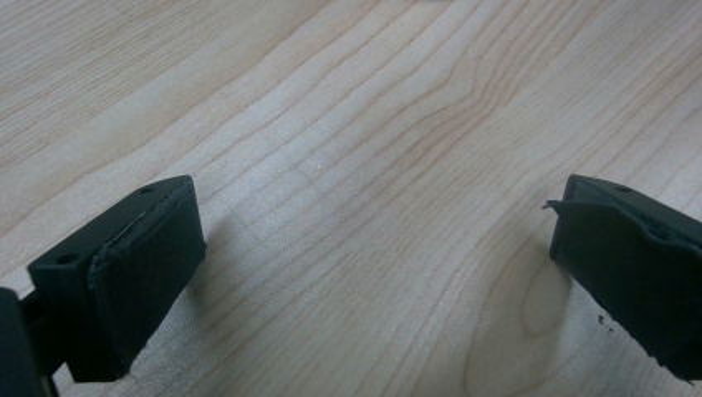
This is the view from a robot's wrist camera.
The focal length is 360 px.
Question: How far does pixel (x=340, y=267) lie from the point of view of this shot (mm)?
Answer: 96 mm.

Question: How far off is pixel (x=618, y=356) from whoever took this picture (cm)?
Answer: 9 cm.

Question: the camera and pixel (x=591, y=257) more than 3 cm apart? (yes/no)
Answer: Yes.

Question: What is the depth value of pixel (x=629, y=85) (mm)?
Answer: 118 mm.

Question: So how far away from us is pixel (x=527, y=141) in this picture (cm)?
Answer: 11 cm.

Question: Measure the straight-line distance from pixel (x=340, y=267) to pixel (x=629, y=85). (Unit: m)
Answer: 0.11 m.

